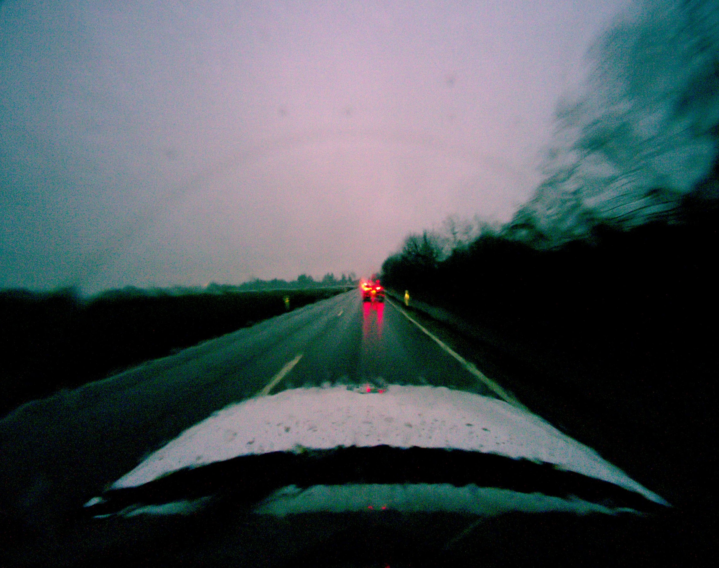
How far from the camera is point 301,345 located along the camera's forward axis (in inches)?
266

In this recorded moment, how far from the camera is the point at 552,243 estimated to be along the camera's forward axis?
1213 cm

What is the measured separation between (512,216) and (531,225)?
108 centimetres

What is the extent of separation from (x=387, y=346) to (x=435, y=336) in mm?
1760

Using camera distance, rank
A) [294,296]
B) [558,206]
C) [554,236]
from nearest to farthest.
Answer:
1. [554,236]
2. [558,206]
3. [294,296]

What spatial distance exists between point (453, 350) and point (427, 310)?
886 centimetres

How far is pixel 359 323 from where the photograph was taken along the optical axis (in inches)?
410

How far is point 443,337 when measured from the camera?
720cm

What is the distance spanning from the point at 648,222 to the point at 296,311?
1704cm

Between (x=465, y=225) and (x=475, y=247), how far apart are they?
9.68 metres

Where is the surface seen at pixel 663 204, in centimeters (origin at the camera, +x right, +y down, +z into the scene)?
(969, -248, 873)

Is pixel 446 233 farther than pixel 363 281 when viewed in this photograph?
Yes

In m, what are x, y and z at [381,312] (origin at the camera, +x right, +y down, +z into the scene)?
(1.58, 2.70, 24.52)

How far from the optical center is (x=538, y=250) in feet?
48.3

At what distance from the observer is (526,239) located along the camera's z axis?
13172 millimetres

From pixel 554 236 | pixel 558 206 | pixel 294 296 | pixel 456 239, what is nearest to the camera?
pixel 554 236

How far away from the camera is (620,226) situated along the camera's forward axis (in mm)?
10075

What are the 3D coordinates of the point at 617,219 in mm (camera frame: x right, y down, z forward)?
(9428, -2322, 10024)

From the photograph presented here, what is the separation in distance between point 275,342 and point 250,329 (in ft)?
12.9

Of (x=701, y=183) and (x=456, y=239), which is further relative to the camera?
(x=456, y=239)

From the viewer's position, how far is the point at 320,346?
22.3 feet

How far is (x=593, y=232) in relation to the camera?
1092cm

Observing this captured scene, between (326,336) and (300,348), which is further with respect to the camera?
(326,336)
